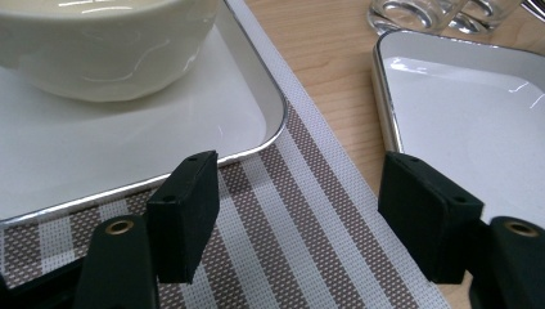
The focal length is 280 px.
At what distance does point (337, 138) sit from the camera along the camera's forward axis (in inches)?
6.58

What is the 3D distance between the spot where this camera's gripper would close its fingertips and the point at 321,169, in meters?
0.044

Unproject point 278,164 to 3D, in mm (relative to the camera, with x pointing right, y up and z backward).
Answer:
(3, -5, -151)

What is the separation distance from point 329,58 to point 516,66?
0.144m

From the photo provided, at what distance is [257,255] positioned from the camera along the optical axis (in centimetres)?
12.4

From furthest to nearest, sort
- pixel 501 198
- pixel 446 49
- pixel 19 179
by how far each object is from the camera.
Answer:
pixel 446 49 → pixel 501 198 → pixel 19 179

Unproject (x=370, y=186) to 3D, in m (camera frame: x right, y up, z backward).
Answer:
(0.054, -0.017, -0.153)

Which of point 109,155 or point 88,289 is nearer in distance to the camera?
point 88,289

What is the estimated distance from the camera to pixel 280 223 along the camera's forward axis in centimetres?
13.4

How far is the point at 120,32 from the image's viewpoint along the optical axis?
0.317ft

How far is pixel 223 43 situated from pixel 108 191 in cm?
12.7

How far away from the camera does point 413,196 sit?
3.01 inches

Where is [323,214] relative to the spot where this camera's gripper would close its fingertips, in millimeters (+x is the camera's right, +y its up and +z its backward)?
(16, -22, -26)

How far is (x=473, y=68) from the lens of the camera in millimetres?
214

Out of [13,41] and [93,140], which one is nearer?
[13,41]

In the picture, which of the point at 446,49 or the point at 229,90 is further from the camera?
the point at 446,49

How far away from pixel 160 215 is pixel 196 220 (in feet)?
0.037

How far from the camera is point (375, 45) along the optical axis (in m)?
0.183

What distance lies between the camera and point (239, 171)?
0.145 meters

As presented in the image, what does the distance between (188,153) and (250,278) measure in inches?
2.69

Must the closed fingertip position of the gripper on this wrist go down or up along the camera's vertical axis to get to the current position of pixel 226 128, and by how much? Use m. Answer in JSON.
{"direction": "up", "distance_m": 0.023}

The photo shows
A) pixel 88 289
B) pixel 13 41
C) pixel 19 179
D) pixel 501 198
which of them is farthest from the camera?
pixel 501 198

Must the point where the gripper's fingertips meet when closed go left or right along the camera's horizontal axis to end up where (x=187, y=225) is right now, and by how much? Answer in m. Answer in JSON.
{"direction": "left", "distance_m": 0.030}

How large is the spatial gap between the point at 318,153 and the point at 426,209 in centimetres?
9.0

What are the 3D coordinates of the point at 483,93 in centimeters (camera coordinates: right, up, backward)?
(15.6, 4.6, -20.5)

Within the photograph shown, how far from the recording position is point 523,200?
15.9 centimetres
